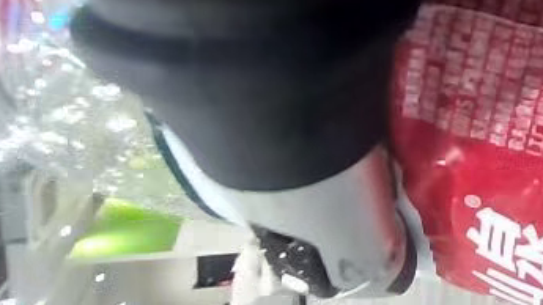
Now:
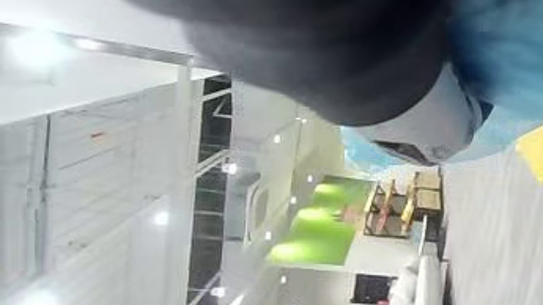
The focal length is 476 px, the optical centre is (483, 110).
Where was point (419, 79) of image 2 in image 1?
on the gripper
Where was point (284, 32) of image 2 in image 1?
on the gripper
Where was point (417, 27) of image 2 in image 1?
on the gripper
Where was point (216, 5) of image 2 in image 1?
on the gripper
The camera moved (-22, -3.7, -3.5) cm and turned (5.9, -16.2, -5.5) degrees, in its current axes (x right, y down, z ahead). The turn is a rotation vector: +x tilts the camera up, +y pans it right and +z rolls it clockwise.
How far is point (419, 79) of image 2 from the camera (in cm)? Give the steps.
Match in image 1: it moves with the camera, so can't triangulate
Depth ~ 8.7 cm
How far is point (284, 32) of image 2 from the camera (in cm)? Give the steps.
Match in image 1: it moves with the camera, so can't triangulate
Depth ~ 6.8 cm
